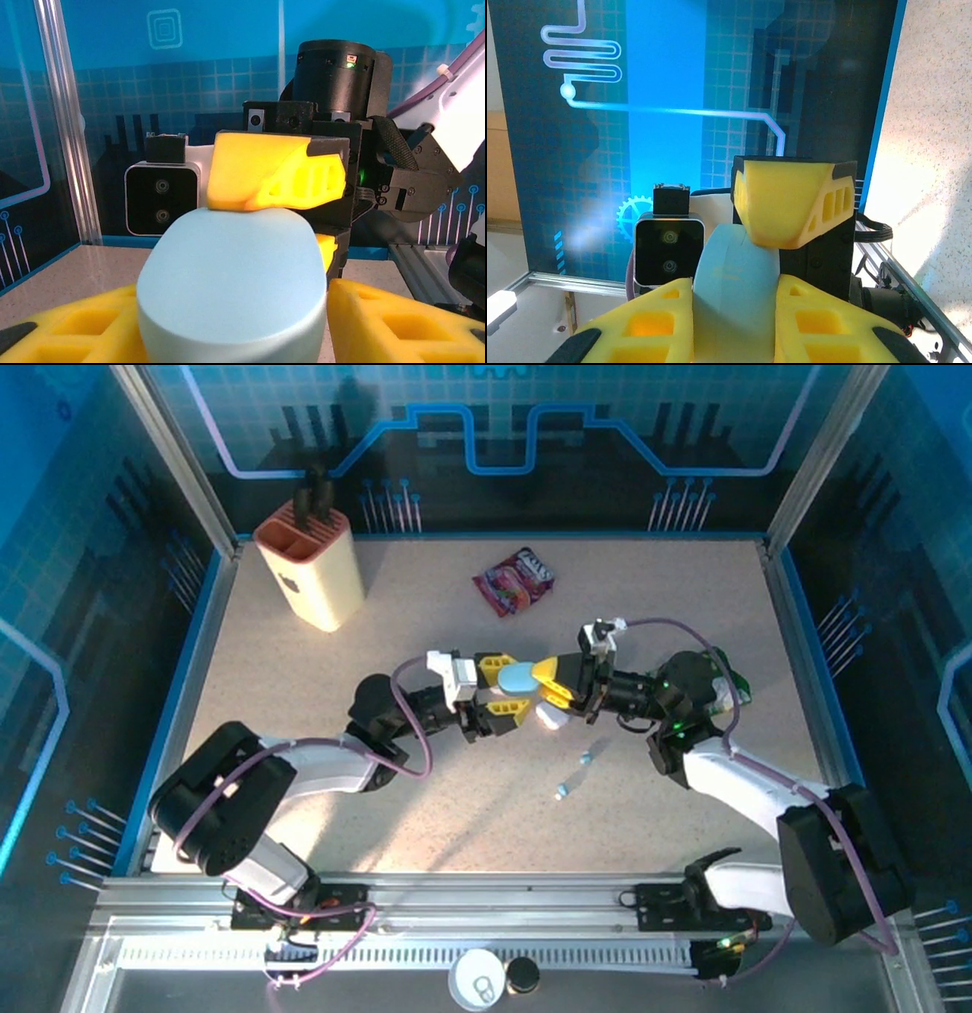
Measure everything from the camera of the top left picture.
estimated depth of pixel (96, 290)	21.7in.
pixel (467, 124) or the case @ (231, 297) nearer camera	The case @ (231, 297).
pixel (162, 117) depth value	27.5in.
distance from camera to pixel (136, 20)	25.7in.
depth offset pixel (169, 194) relative to pixel (243, 185)	3.3in.
